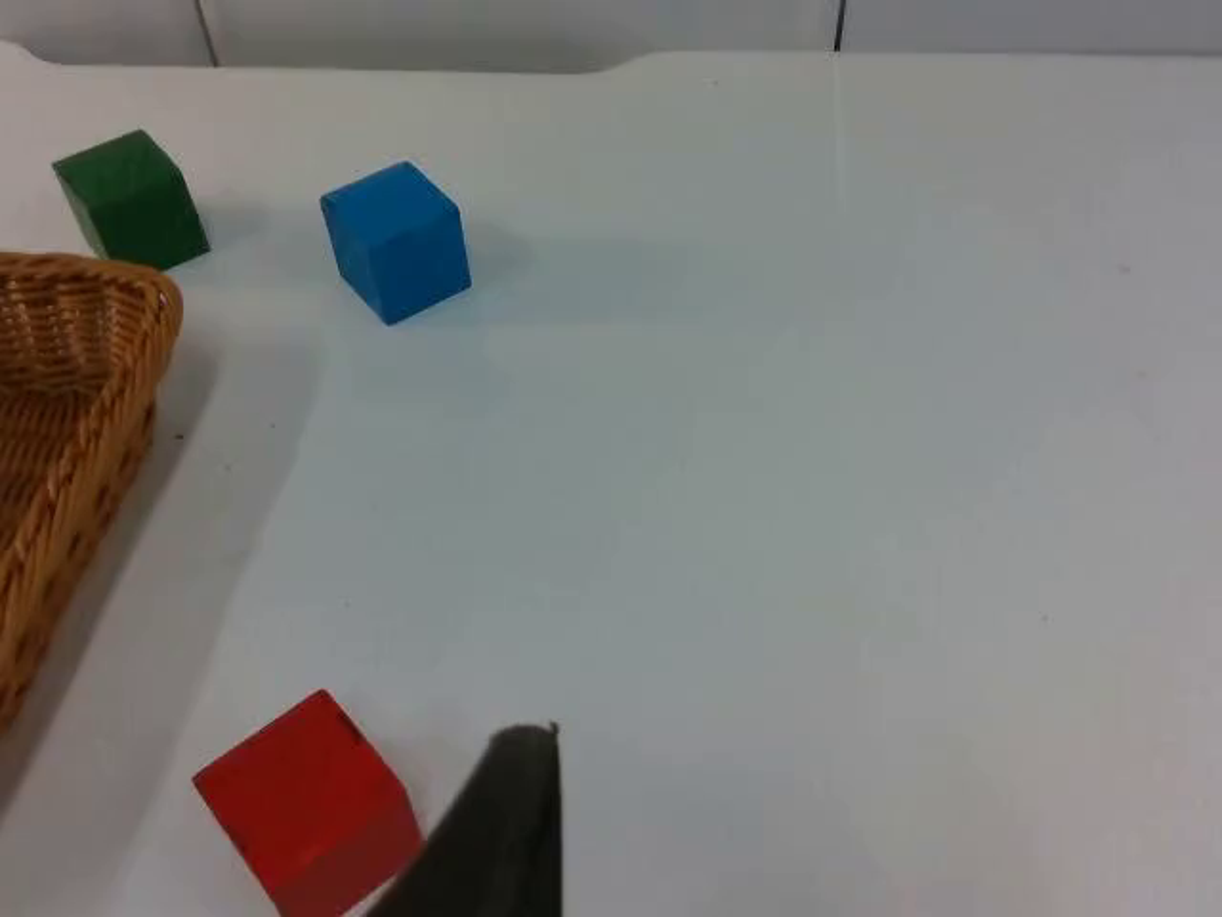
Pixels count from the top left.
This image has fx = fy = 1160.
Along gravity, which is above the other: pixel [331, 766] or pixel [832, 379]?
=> pixel [331, 766]
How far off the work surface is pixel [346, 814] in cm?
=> 4.9
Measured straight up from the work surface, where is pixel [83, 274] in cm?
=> 6.3
